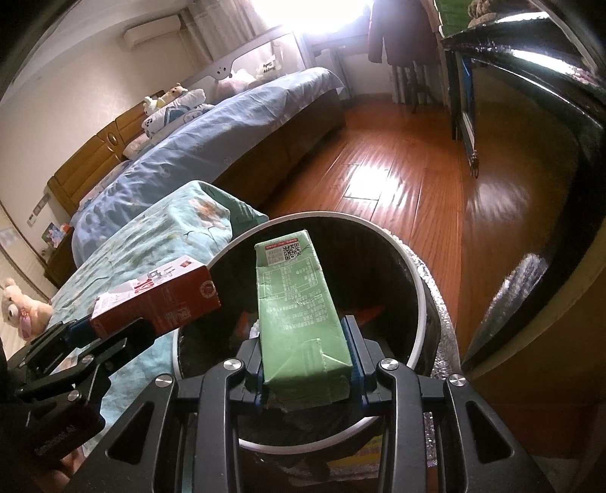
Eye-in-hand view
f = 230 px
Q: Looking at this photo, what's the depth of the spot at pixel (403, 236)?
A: 77.3 centimeters
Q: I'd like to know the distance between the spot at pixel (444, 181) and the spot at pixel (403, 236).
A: 41.6 centimeters
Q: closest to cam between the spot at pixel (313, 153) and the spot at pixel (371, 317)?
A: the spot at pixel (371, 317)
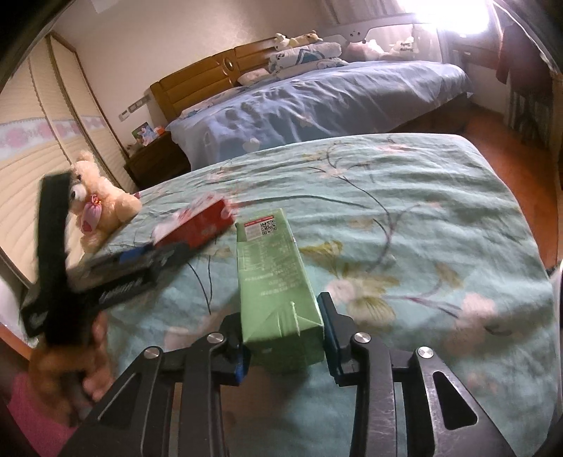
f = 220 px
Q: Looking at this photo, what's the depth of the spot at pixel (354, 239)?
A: 16.0 centimeters
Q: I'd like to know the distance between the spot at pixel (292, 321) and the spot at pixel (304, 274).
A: 2.4 centimeters
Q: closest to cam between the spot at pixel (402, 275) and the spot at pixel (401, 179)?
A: the spot at pixel (402, 275)
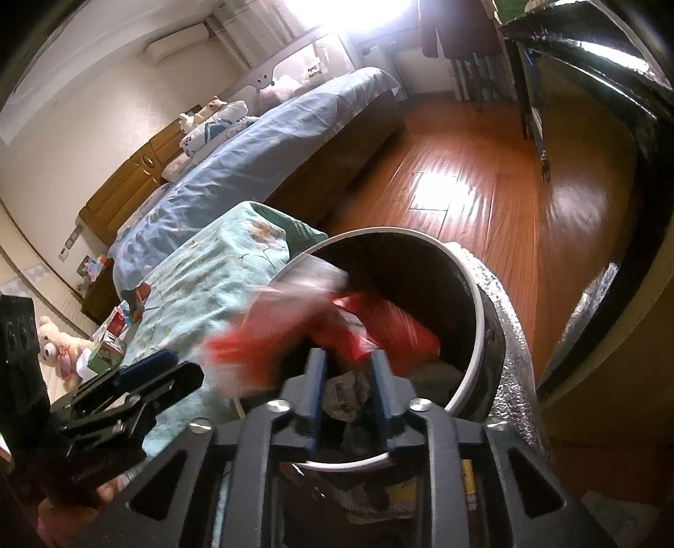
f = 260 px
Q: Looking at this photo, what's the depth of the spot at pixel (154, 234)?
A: 58.1 centimeters
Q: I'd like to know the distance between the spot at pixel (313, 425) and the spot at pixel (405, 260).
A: 18.2 centimeters
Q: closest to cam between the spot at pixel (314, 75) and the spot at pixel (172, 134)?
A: the spot at pixel (314, 75)
